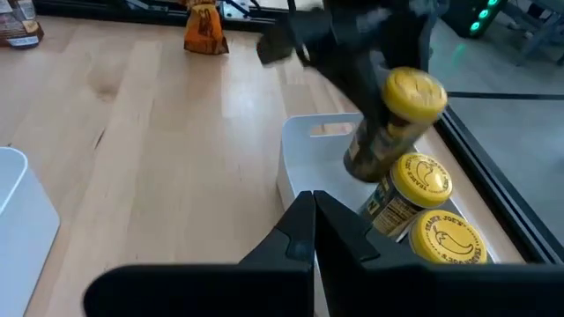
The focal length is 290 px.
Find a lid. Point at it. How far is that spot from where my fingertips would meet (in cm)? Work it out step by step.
Where the fingertips would meet: at (309, 207), depth: about 10.9 cm
Lid: at (445, 240), depth: about 19.4 cm
Ahead = object depth - fingertip depth = 19.4 - 10.9 = 8.5 cm
Right of the fingertips: about 10.2 cm
Down from the fingertips: about 3.8 cm
Straight-line distance = sqrt(ahead^2 + right^2 + down^2) = sqrt(8.5^2 + 10.2^2 + 3.8^2) = 13.8 cm
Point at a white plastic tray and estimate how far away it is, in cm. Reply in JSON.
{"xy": [28, 214], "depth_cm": 22.0}
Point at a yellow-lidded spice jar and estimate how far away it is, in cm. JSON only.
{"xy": [414, 189], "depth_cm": 22.1}
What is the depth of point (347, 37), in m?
0.193
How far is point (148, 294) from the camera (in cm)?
3.5
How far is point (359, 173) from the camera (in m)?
0.280
